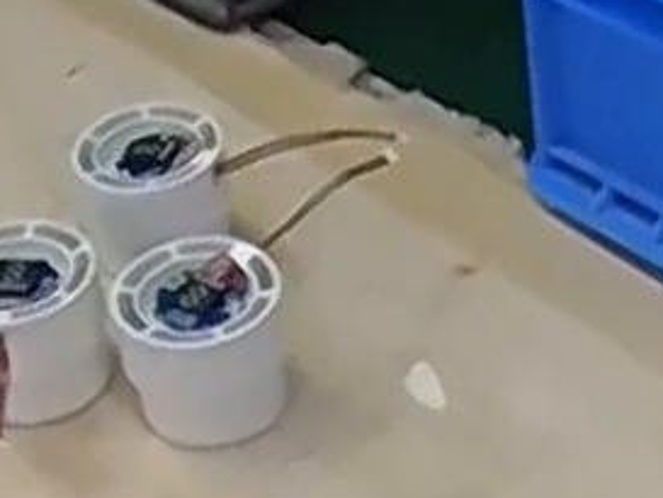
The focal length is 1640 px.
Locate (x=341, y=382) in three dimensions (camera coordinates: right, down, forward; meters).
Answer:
(0.003, 0.045, 0.549)

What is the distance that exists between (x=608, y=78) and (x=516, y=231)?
0.221 feet

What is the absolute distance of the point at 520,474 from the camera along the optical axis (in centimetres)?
51.1

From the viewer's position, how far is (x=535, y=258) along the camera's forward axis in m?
0.586

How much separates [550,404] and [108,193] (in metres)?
0.173

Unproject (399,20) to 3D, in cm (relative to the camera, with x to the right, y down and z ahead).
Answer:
(3.1, -10.5, 76.0)

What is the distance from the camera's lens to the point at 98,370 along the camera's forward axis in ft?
1.783

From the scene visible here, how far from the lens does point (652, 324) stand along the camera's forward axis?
1.835 ft

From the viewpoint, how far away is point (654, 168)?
55.4cm

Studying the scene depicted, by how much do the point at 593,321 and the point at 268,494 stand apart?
13.1cm

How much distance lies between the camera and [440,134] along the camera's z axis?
25.24 inches

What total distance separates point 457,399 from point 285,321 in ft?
0.212

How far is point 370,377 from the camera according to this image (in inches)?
21.67

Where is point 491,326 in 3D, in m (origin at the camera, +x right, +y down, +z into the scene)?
(0.055, 0.027, 0.562)

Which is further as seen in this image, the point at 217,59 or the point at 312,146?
the point at 217,59

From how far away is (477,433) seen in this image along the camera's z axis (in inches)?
20.78

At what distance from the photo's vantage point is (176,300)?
0.524 metres

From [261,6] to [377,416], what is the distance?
26.5cm

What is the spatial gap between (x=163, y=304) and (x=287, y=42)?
224 mm
